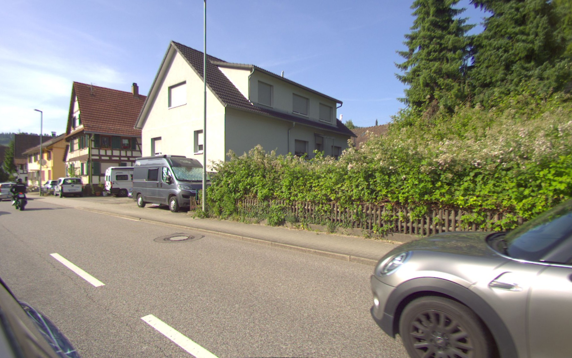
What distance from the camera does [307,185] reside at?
8.41 m

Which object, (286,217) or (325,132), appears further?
(325,132)

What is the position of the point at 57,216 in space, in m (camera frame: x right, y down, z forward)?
(-10.20, 1.71, 13.53)

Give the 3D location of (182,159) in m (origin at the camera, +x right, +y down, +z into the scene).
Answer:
(-4.79, -0.89, 14.44)

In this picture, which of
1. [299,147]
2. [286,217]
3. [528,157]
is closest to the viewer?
[528,157]

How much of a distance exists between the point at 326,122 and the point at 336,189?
1612 cm

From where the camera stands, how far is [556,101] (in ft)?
34.8

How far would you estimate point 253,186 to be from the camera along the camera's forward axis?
9.66 meters

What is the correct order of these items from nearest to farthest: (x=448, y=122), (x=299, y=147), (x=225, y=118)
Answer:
(x=448, y=122) < (x=225, y=118) < (x=299, y=147)

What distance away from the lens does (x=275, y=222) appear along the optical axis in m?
8.51

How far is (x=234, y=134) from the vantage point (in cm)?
1525

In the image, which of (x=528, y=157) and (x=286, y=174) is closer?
(x=528, y=157)

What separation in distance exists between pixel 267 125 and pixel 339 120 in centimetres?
1229

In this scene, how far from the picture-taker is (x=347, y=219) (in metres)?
7.22

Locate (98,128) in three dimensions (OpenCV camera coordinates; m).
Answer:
(-17.28, -4.51, 28.11)

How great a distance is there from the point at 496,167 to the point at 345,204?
10.2ft

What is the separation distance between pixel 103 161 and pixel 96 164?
0.66m

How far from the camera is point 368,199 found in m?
6.87

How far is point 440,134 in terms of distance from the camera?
11.9 m

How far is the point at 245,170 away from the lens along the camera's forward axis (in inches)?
394

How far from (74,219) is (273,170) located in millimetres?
9162

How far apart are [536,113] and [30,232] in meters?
17.1

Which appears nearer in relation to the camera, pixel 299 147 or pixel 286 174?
pixel 286 174
